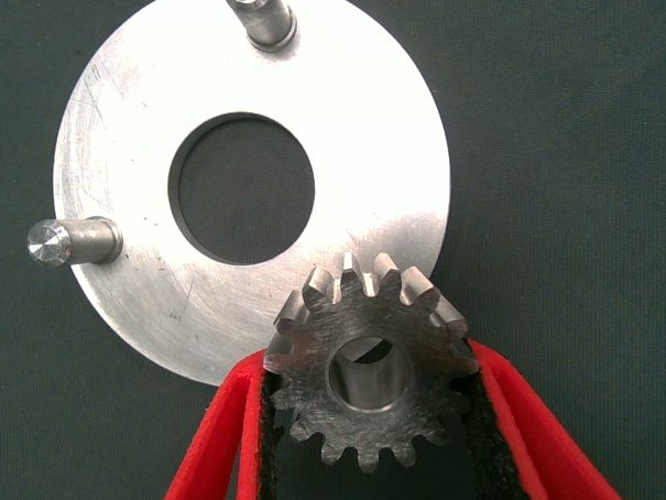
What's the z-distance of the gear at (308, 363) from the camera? About 79 mm.
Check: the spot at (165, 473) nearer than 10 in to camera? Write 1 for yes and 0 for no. 1
